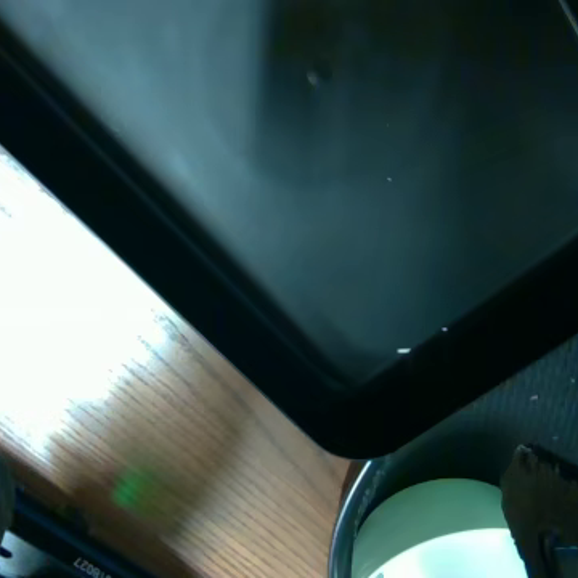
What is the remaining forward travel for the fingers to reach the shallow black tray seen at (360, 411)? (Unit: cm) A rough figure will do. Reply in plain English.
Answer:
Looking down the gripper's axis, the fingertips are behind the shallow black tray seen at (360, 411) by 13 centimeters.
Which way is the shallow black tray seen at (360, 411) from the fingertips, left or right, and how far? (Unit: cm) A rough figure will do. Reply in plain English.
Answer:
The left/right gap between the gripper fingers and the shallow black tray seen at (360, 411) measures 5 centimeters right.
